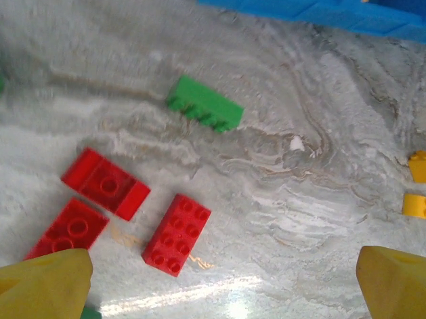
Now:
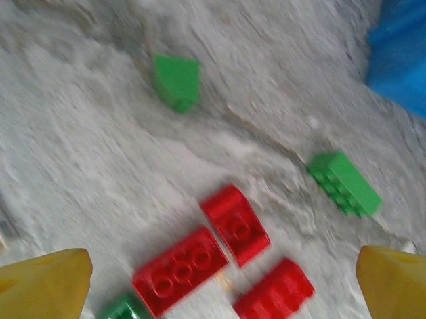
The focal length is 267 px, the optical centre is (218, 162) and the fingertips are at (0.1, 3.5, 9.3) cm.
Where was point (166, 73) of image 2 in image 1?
out of view
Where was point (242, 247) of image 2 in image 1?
[119, 202]
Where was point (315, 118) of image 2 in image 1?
[158, 50]
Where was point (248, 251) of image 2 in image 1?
[127, 203]
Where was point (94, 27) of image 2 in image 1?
out of view
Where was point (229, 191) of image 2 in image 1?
[84, 154]
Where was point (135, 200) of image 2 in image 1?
out of view
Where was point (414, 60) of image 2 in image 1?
out of view
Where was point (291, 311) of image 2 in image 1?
[193, 237]
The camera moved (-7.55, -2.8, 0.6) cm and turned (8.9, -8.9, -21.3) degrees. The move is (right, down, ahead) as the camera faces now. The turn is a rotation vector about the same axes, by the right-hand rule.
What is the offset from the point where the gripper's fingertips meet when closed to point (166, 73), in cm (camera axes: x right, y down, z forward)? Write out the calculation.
Same point in image 1: out of view, so can't triangulate
Estimated depth ≈ 17.9 cm
Right of the camera = (x - centre x) · depth / focal length = (166 - 218) · 17.9 / 267 = -3.5 cm
Down from the camera = (y - centre y) · depth / focal length = (73 - 162) · 17.9 / 267 = -6.0 cm
Offset = (right, down, depth) - fingertips = (-3.5, -6.0, 17.9) - (0.1, 3.5, 9.3) = (-3.6, -9.5, 8.6) cm
Is that point where the fingertips would close? no
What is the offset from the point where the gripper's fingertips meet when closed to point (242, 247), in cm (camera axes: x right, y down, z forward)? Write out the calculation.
Same point in image 1: (119, 202)
Lens distortion: small
Without the rotation = (119, 202) rotated by (-8.9, 8.9, 21.3) degrees = (146, 211)
Shift in x = 146 - 242 = -96 px
Pixels from centre = 146 - 218 = -72 px
Depth = (focal length · move right - pixels from centre · move ahead) / shift = (267 · (-7.55) - (-72) · 0.6) / (-96) = (-2015.85 - (-43.2)) / (-96) = -1972.65 / (-96) = 20.5 cm
Right of the camera = (x - centre x) · depth / focal length = (242 - 218) · 20.5 / 267 = 1.8 cm
Down from the camera = (y - centre y) · depth / focal length = (247 - 162) · 20.5 / 267 = 6.5 cm
Offset = (right, down, depth) - fingertips = (1.8, 6.5, 20.5) - (0.1, 3.5, 9.3) = (1.7, 3.0, 11.2) cm
Is that point where the fingertips would close? no
